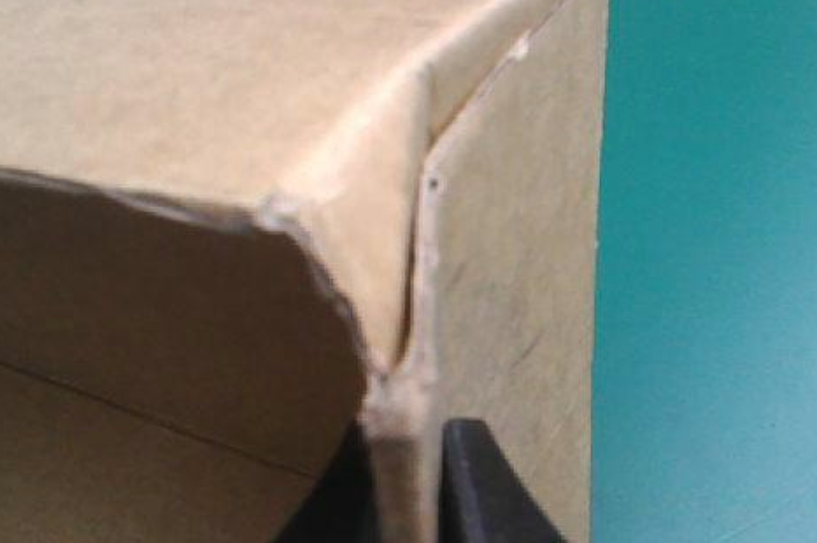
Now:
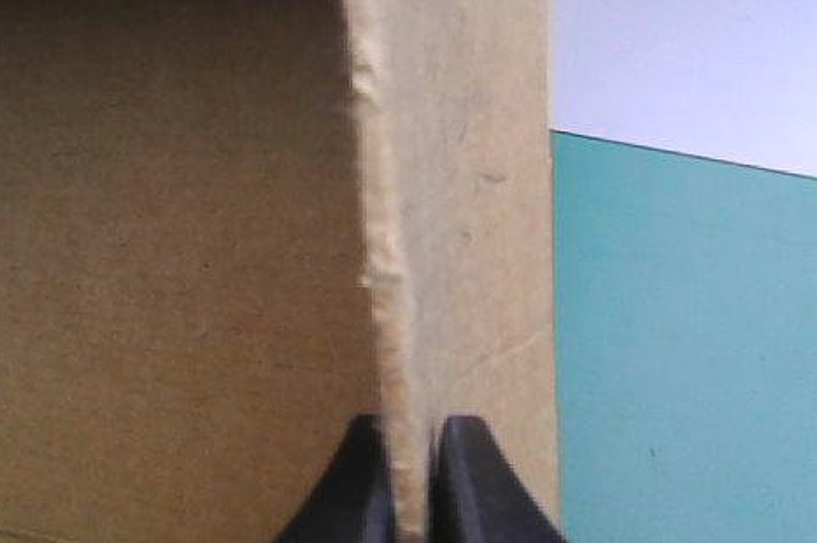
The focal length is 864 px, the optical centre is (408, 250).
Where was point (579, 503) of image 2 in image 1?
out of view
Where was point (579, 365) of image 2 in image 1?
out of view
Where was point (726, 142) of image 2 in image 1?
out of view
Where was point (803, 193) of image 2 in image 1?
out of view
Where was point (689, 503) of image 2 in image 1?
out of view
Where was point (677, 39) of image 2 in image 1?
out of view
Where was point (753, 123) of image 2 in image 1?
out of view
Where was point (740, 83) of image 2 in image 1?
out of view
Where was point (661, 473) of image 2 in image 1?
out of view
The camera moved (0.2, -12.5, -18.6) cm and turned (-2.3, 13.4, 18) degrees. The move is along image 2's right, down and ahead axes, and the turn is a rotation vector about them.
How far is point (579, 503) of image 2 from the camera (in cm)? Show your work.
In image 1: out of view, so can't triangulate
Depth ~ 48.3 cm
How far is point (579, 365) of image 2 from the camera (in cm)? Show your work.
In image 1: out of view, so can't triangulate
Depth ~ 52.8 cm
